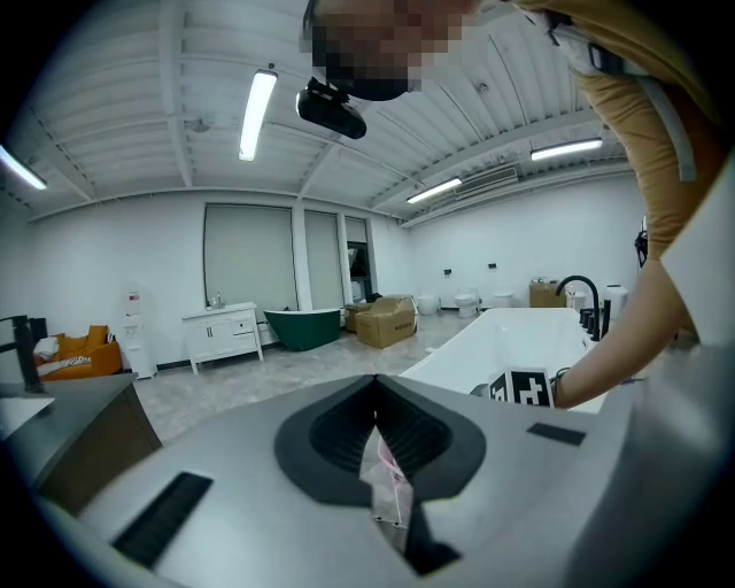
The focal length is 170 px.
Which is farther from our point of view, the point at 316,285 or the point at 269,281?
the point at 316,285

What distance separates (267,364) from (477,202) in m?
5.044

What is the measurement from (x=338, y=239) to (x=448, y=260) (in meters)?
2.741

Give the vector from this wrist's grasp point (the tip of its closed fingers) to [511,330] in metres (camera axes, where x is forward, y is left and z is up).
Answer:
(1.104, -1.176, -0.270)

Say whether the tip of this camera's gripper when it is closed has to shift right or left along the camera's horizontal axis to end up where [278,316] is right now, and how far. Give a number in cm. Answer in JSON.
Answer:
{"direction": "left", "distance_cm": 128.4}

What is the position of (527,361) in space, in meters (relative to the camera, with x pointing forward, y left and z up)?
(1.039, -1.234, -0.547)

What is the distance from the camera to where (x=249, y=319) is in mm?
2063

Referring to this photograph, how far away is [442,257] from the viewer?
13.943 feet

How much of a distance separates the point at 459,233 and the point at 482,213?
722mm

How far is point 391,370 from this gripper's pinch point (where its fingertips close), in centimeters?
176.3

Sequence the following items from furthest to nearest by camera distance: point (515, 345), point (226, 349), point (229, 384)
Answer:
point (226, 349), point (229, 384), point (515, 345)

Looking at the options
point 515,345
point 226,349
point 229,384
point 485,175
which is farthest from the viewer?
point 485,175

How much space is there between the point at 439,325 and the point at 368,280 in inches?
80.02

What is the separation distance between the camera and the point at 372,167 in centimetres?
255.4

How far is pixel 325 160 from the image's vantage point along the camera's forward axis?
6.663 feet

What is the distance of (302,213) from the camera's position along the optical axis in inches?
120.08

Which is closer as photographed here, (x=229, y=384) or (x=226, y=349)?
(x=229, y=384)

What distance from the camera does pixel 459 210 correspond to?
373.1cm

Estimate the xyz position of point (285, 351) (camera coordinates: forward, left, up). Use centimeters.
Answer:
(242.2, 130.8, -92.0)

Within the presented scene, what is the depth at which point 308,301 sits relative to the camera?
3.107 metres

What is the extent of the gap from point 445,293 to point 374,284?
6.087ft

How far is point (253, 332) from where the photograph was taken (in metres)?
2.087

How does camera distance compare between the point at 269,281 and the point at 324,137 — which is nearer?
the point at 324,137

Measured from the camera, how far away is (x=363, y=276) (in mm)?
4227

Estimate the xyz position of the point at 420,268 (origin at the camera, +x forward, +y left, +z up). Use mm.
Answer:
(4767, -1405, 673)

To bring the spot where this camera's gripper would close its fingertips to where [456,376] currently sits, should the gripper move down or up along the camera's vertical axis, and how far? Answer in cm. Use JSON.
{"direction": "down", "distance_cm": 36.3}

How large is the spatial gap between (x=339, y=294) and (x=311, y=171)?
7.793 feet
